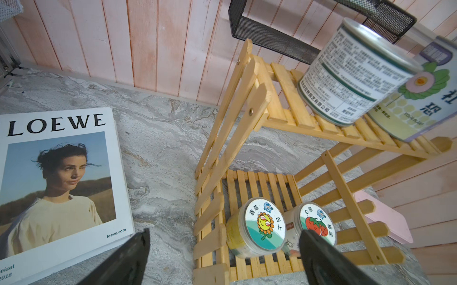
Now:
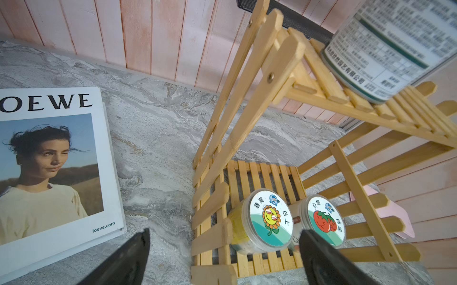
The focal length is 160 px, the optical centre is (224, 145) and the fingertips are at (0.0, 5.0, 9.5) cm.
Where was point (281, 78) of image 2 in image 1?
[258, 114]
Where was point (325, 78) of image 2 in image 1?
[297, 108]
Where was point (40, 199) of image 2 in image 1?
[63, 208]
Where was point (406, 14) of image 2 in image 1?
[352, 64]
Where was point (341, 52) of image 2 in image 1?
[310, 86]
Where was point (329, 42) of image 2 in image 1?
[303, 76]
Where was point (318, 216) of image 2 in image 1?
[310, 222]
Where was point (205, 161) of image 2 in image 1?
[205, 172]
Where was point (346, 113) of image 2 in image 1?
[316, 135]
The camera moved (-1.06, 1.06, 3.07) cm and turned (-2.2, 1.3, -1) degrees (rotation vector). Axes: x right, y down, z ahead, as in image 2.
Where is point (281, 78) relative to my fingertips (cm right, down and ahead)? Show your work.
Same point in image 1: (258, 114)
Lens distortion: small
With the camera's turn undone = (258, 114) rotated by (2.2, -1.3, 1) degrees = (255, 108)
Shift in y = 108 - 78 = 30 px
Pixels from centre = 108 - 145 = -37 px
Depth = (focal length * move down - pixels from centre * move ahead) / shift = (160 * 1.06 - (-37) * 3.07) / 30 = (169.6 - (-113.59)) / 30 = 283.19 / 30 = 9.4 cm
Right of the camera: about 3.4 cm
Down from the camera: about -3.7 cm
From the fingertips = (right, down, depth) - fingertips = (3.4, -3.7, 9.4) - (0.0, 5.0, 9.5) = (3.4, -8.7, -0.1) cm
Would closing now pinch that exact spot? no
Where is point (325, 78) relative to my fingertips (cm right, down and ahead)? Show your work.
Same point in image 1: (297, 108)
Lens distortion: small
With the camera's turn undone = (297, 108) rotated by (2.2, -1.3, 1) degrees = (294, 103)
Shift in x = 294 - 325 = -31 px
Pixels from centre = 294 - 224 = 70 px
Depth = (focal length * move right - pixels from centre * move ahead) / shift = (160 * (-1.06) - 70 * 3.07) / (-31) = (-169.6 - 214.9) / (-31) = -384.5 / (-31) = 12.4 cm
Right of the camera: about 7.8 cm
Down from the camera: about -4.9 cm
From the fingertips = (right, down, depth) - fingertips = (7.8, -4.9, 12.4) - (0.0, 5.0, 9.5) = (7.8, -9.9, 2.9) cm
Would closing now pinch that exact spot? no
